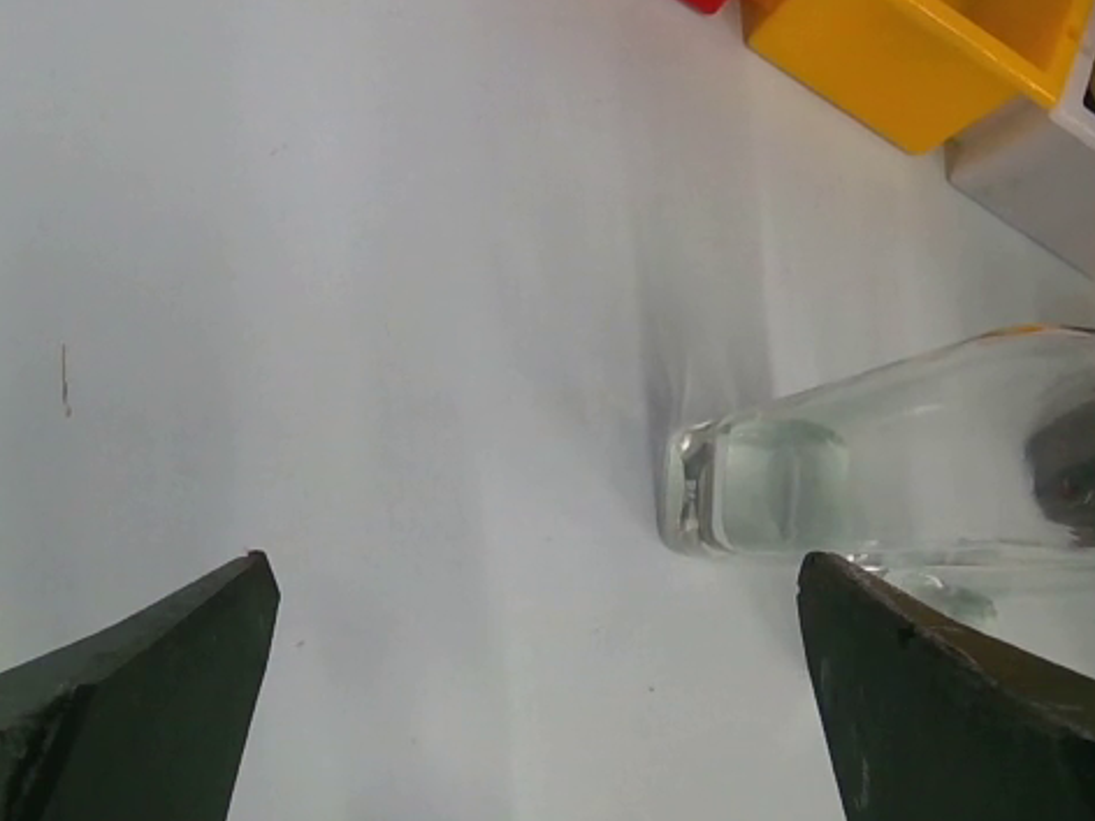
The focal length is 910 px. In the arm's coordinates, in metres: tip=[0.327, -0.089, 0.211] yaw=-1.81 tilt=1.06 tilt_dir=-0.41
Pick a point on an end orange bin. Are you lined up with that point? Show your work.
End orange bin: pixel (919, 15)
Where the gripper would land if it went straight down: (386, 594)
Gap right in the image ≈ 0.193 m
Gap up in the image ≈ 0.220 m
Image right, in the arm's axes = (cos(yaw), sin(yaw)) = (cos(-1.81), sin(-1.81)) = (-0.237, -0.972)
Image up, in the arm's axes = (-sin(yaw), cos(yaw)) = (0.972, -0.237)
Move = gap right × image right + gap up × image up = 0.193 × (-0.237, -0.972) + 0.220 × (0.972, -0.237) = (0.168, -0.240) m
Goal = tip + move = (0.327, -0.089) + (0.168, -0.240) = (0.495, -0.329) m
Distance to move = √(0.168² + (-0.240)²) = 0.293 m
Lined up (within 0.02 m)? 0.293 ≥ 0.02, so no
